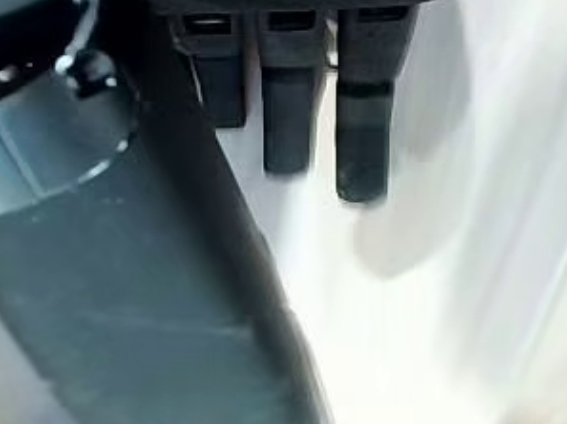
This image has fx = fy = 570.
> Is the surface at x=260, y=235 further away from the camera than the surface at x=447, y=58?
no
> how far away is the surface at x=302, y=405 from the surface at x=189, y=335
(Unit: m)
0.029 meters
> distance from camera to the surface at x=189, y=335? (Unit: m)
0.068 meters
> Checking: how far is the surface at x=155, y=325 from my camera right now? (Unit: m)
0.066 meters
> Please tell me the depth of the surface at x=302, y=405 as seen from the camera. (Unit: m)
0.090 meters
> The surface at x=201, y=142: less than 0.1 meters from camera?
yes
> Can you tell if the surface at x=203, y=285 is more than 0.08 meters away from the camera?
no
